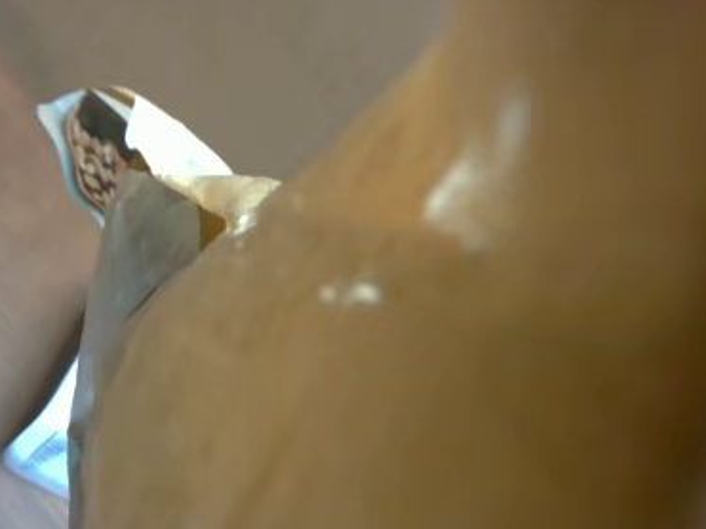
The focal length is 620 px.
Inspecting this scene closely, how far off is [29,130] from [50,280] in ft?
0.37

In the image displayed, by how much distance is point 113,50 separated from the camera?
38.5cm

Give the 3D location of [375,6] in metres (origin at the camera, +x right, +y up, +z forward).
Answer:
(0.011, 0.131, 0.313)

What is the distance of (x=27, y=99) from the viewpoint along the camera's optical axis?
40.7cm

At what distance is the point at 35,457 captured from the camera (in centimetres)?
29.1

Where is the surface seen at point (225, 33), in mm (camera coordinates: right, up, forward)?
(-75, 136, 351)

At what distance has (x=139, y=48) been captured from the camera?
377mm

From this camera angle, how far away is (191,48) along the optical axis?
364 mm

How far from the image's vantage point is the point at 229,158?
384 millimetres

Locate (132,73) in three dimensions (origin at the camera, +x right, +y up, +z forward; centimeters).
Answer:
(-14.5, 12.5, 38.7)

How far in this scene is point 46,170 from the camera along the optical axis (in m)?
0.39

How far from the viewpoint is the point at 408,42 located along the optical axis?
0.31 m

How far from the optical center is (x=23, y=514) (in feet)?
0.96
